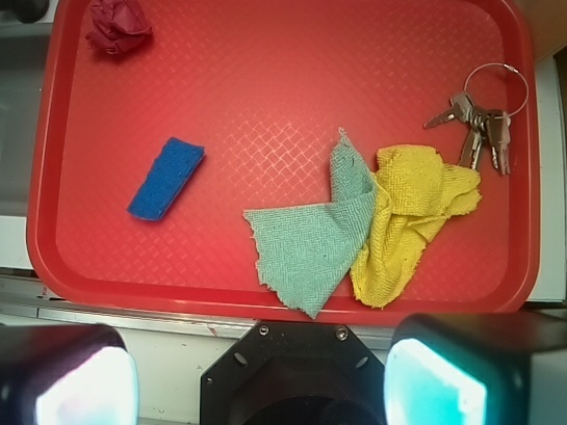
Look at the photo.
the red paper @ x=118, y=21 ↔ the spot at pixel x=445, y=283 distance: 0.33 m
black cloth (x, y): no black cloth visible
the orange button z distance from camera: no orange button in view
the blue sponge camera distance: 0.25 m
